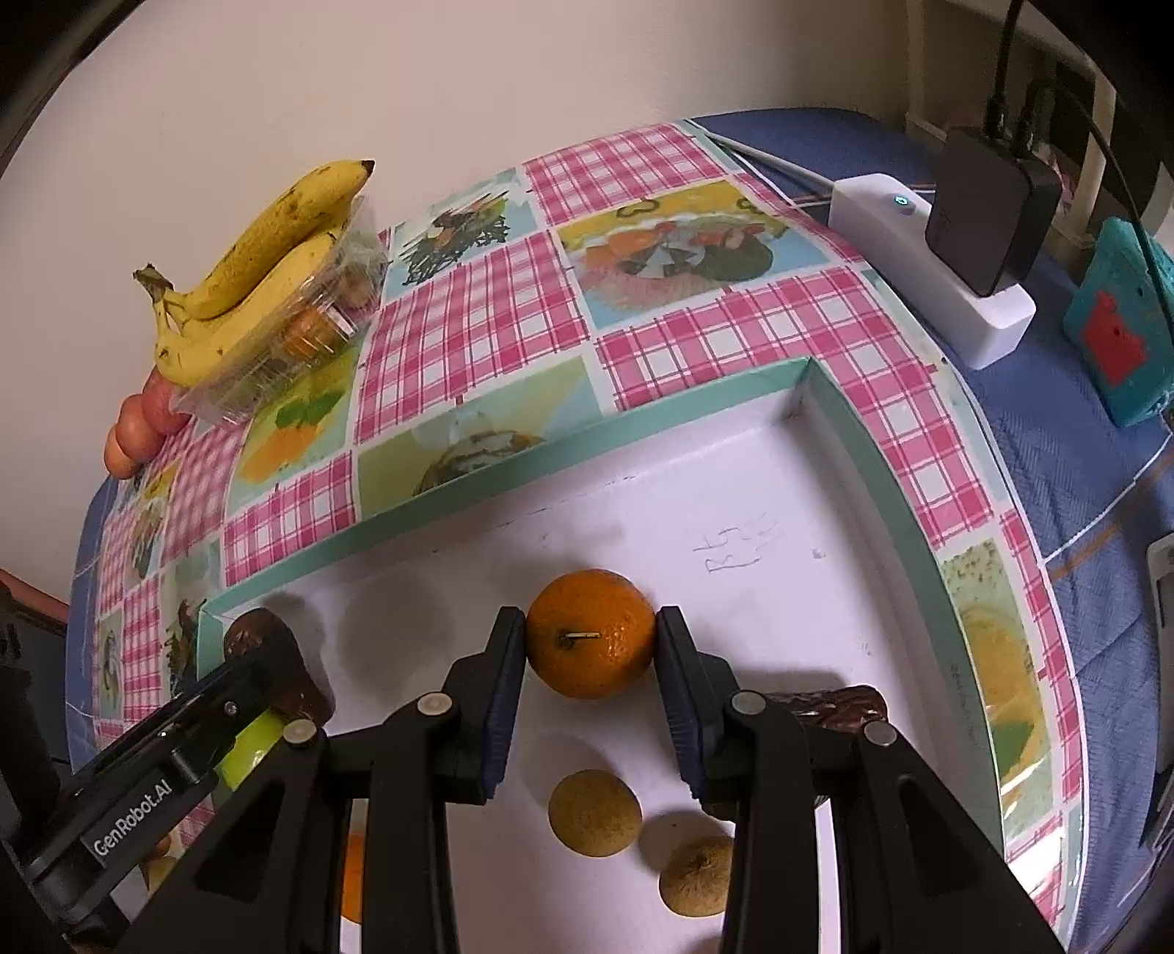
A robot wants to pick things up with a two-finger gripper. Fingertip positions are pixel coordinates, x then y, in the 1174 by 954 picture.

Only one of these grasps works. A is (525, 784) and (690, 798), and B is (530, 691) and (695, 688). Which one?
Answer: A

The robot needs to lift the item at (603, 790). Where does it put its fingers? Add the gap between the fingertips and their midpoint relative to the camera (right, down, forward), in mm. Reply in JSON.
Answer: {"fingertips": [[599, 896], [612, 701]], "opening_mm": 67, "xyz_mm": [6, 89, 111]}

